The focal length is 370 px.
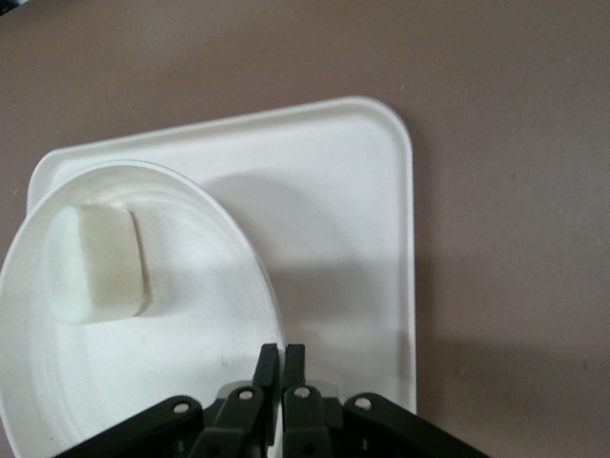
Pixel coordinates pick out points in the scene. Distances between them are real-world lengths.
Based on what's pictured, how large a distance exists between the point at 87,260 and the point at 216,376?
0.292 feet

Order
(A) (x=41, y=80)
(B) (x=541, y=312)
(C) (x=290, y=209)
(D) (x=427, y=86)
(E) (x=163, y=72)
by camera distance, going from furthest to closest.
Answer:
(A) (x=41, y=80), (E) (x=163, y=72), (C) (x=290, y=209), (D) (x=427, y=86), (B) (x=541, y=312)

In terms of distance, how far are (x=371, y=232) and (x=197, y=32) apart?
0.18 metres

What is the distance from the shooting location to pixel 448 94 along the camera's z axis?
0.606ft

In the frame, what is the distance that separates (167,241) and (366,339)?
0.396ft

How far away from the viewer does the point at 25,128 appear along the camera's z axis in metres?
0.32

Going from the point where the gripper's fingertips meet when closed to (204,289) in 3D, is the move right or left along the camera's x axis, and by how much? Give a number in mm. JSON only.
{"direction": "left", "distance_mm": 44}

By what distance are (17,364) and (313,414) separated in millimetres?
203

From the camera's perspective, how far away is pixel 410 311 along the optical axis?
0.18 metres

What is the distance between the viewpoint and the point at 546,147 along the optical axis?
0.546 ft

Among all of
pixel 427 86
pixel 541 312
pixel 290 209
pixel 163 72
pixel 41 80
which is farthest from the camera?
pixel 41 80

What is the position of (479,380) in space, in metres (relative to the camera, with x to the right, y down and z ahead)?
(0.080, 0.070, 0.171)

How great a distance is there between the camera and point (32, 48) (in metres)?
0.33

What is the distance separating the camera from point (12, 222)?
0.32 metres

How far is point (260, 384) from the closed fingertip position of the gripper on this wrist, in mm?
39

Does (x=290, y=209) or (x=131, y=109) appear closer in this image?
(x=290, y=209)

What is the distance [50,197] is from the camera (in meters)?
0.20

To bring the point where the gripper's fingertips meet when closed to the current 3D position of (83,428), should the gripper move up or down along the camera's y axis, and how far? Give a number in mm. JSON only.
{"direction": "down", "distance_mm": 55}

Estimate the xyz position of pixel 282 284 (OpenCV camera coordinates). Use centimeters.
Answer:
(-1.4, 3.1, 21.3)

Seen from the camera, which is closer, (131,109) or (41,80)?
(131,109)

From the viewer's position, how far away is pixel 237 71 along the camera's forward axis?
23.6 centimetres

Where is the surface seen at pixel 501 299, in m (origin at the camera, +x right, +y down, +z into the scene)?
(0.090, 0.032, 0.170)

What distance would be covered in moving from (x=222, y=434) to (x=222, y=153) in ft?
0.58

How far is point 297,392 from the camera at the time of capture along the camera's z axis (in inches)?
4.65

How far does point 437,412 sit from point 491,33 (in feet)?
0.61

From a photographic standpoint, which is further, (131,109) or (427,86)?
(131,109)

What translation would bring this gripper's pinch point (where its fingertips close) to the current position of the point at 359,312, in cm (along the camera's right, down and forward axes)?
(3.8, -1.7, 3.0)
